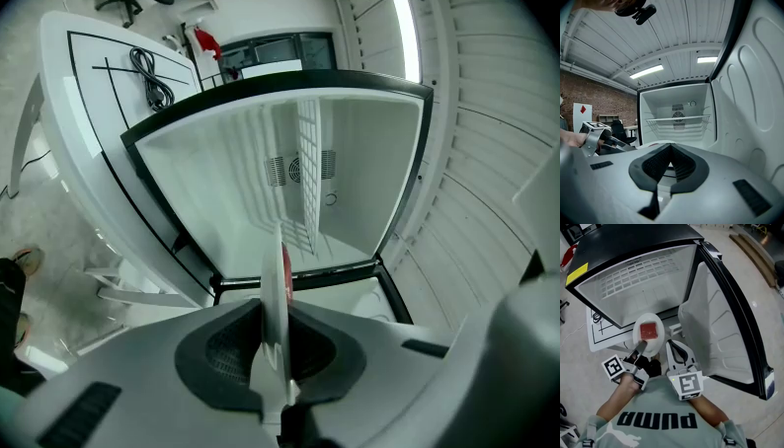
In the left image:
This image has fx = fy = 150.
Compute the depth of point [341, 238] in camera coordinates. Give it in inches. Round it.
It's 17 in away.
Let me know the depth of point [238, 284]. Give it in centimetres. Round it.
I'd estimate 36 cm.
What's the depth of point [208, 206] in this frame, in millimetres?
Close to 353 mm.
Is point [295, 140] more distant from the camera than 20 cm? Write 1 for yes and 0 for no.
1
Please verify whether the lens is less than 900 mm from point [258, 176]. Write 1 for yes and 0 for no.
1
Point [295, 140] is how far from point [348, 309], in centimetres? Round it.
They're about 42 cm apart.
